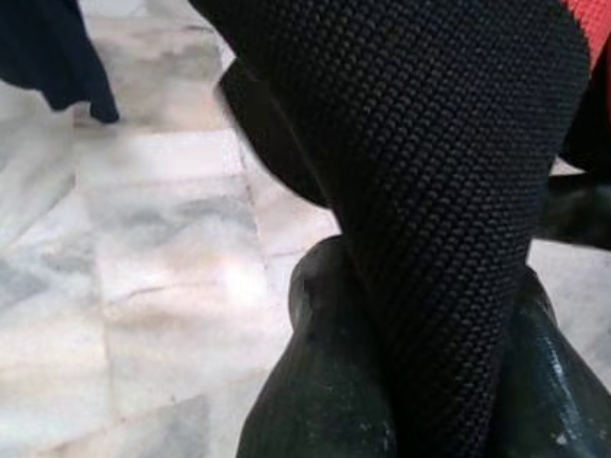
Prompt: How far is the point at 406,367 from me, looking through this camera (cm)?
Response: 5.8 cm.

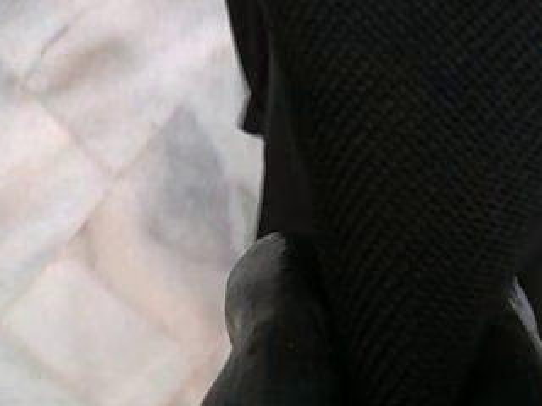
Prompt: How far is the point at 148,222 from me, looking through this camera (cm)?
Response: 89.4 cm.

